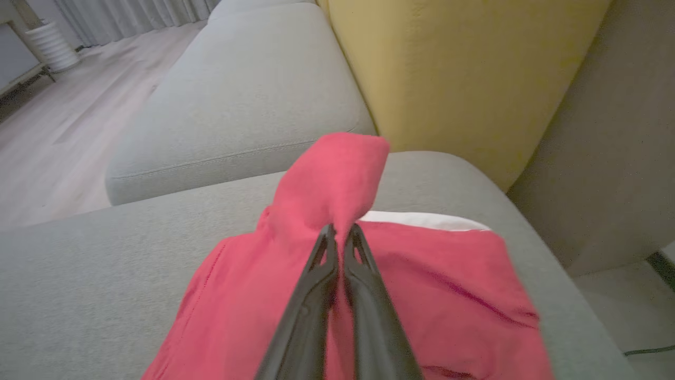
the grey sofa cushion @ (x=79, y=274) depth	27 cm
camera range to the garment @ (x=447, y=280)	19 cm
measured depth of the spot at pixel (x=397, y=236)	23 cm
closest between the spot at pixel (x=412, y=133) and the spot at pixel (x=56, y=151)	The spot at pixel (x=412, y=133)
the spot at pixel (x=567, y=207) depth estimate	49 cm
